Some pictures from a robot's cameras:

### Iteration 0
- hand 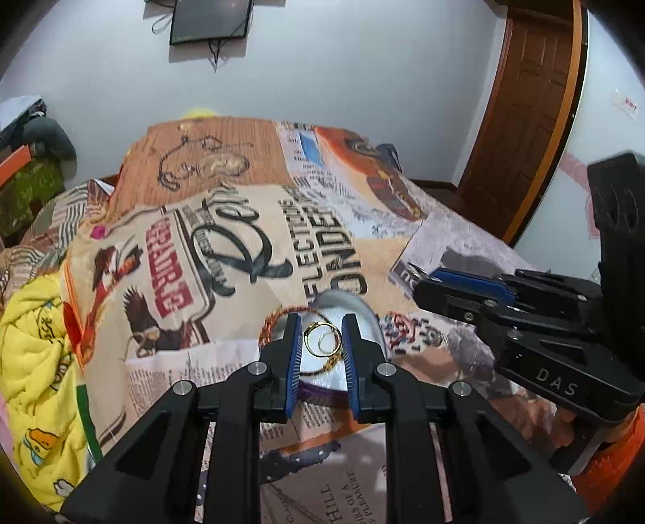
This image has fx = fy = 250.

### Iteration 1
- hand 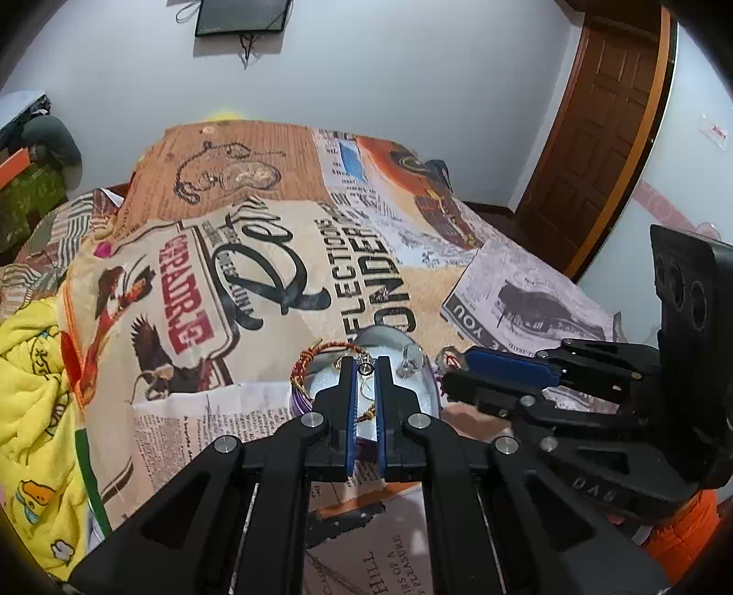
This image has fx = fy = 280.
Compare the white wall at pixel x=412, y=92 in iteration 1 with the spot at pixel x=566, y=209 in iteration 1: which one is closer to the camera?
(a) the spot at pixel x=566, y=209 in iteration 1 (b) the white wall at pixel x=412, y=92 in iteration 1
(b) the white wall at pixel x=412, y=92 in iteration 1
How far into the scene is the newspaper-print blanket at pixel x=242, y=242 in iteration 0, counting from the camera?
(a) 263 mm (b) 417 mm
(a) 263 mm
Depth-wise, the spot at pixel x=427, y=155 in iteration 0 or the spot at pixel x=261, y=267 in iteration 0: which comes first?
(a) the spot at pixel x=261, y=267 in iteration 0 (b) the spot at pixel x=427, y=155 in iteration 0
(a) the spot at pixel x=261, y=267 in iteration 0
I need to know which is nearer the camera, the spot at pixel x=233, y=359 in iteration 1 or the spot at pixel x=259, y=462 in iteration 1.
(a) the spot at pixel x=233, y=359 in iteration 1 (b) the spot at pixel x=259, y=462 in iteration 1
(b) the spot at pixel x=259, y=462 in iteration 1
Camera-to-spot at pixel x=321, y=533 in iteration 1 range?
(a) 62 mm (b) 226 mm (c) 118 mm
(c) 118 mm
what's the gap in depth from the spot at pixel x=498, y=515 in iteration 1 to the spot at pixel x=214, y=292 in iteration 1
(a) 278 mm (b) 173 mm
(b) 173 mm
